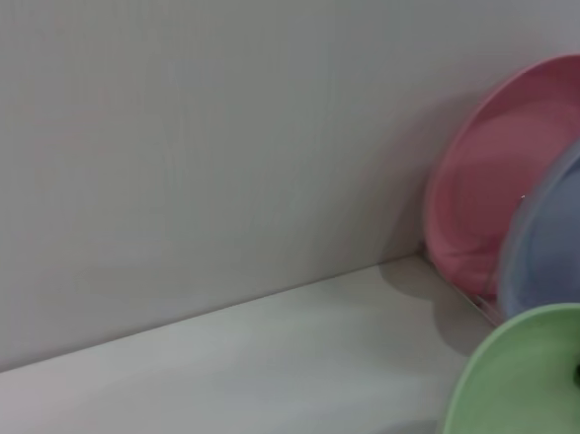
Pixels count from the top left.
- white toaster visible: No
- pixel of the lavender plate: (564, 235)
- the pink plate camera range: 46.8 cm
- the surface at (330, 366) depth value: 43.4 cm
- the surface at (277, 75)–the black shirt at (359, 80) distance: Not in this picture
